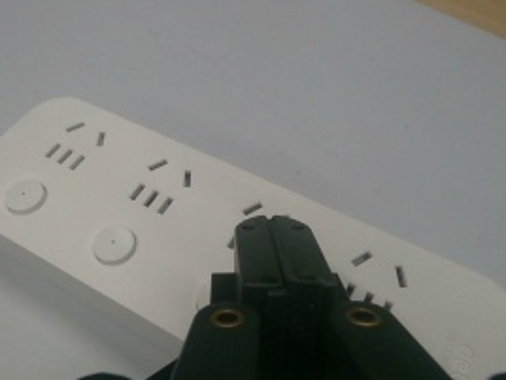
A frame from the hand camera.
Q: Pushing the white power strip from its right side in the image, would it travel toward the middle or the edge of the photo?
A: The edge
Q: Which edge of the photo, right or left, is the round button @ x=114, y=241 nearer to?
A: Left
Q: Which side of the photo is the white power strip on, left or right?
A: Left
